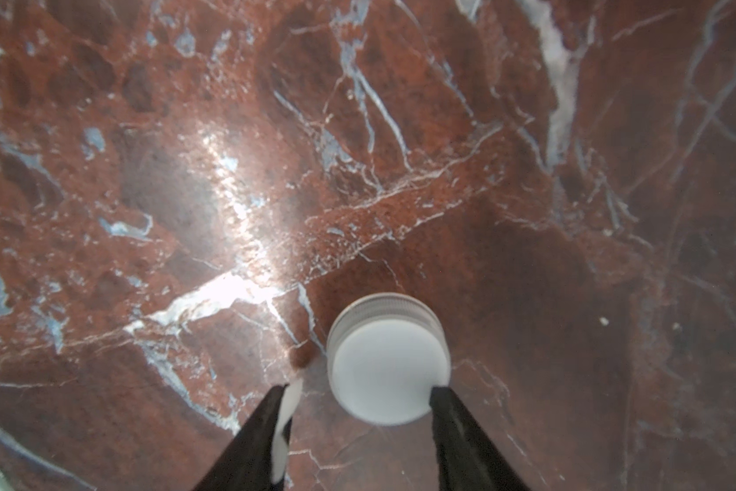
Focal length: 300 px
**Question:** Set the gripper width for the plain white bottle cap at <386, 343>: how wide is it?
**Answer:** 0.037 m

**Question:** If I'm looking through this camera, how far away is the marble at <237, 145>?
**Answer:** 0.085 m

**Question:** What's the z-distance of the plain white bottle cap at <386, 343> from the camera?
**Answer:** 0.089 m

